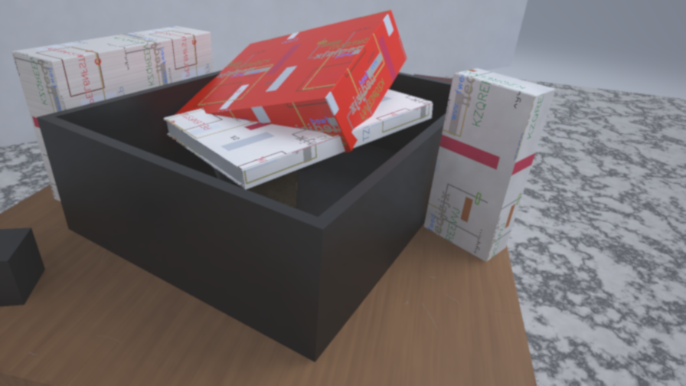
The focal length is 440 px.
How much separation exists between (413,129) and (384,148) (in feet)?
0.193

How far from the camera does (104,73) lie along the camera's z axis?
445mm

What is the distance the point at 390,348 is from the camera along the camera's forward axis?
0.345 meters

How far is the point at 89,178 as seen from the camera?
386mm

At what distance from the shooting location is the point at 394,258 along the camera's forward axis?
438mm

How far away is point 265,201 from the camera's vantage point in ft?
0.958

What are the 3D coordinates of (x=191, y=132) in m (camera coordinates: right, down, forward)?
(-0.146, -0.058, 0.421)

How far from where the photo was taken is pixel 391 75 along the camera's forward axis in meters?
0.486

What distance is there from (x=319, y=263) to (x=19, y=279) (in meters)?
0.253

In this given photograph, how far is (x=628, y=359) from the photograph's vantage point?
1.396 metres

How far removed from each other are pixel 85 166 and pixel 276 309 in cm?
21.4

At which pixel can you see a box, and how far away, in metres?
(311,77), 0.428 metres

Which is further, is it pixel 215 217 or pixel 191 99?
pixel 191 99

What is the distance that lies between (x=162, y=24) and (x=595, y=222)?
102.56 inches

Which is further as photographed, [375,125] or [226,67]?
[226,67]

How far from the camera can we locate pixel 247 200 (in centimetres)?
29.3

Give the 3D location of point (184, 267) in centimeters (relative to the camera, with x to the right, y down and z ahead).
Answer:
(-13.2, 6.2, 36.6)

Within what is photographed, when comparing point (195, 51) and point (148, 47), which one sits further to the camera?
point (195, 51)
